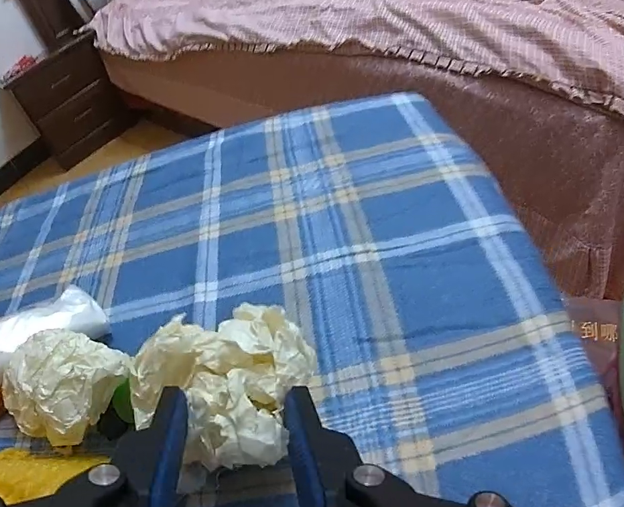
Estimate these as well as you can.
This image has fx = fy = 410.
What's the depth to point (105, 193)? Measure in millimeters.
roughly 304 millimeters

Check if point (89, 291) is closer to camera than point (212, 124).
yes

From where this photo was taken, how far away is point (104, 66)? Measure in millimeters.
roughly 1489 millimeters

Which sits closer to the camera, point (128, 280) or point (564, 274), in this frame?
point (128, 280)

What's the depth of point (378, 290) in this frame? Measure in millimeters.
roughly 192 millimeters

